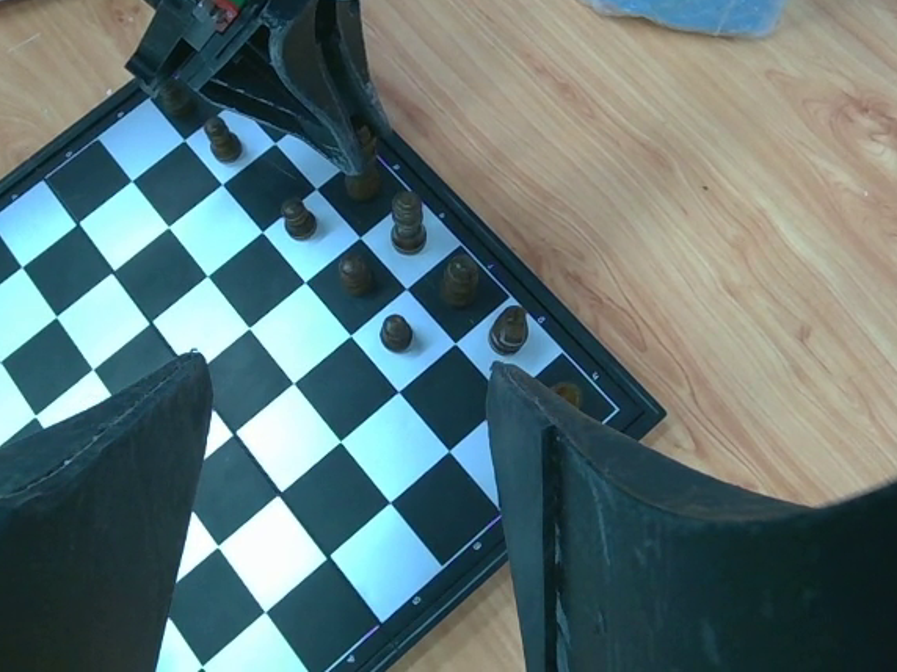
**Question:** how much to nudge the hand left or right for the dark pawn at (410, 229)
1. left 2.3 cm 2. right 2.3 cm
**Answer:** 2.

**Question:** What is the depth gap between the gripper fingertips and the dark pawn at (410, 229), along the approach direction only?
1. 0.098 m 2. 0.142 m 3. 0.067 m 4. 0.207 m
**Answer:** 2.

